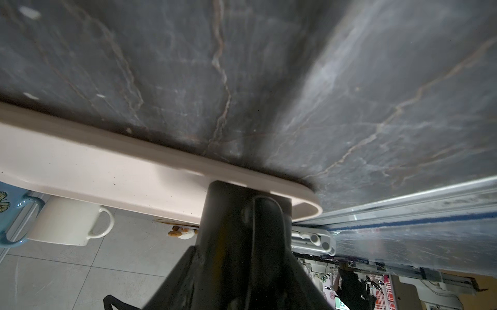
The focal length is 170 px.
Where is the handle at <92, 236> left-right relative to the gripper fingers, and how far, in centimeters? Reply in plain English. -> The left/right gap between the gripper fingers and the handle at <92, 236> measures 28.1 cm to the left.
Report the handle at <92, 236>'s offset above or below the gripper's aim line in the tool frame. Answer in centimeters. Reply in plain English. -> The TCP, moving up or down in the gripper's own frame to center on the handle at <92, 236>, needs to go 18.9 cm down.
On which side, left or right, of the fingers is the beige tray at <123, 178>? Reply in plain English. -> To line up with the beige tray at <123, 178>, the gripper must shift left.
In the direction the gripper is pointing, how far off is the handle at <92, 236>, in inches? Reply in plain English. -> Projected onto the approach axis, the distance from the fingertips to the handle at <92, 236> comes to 6.6 in.
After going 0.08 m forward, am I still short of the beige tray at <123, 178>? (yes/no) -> yes
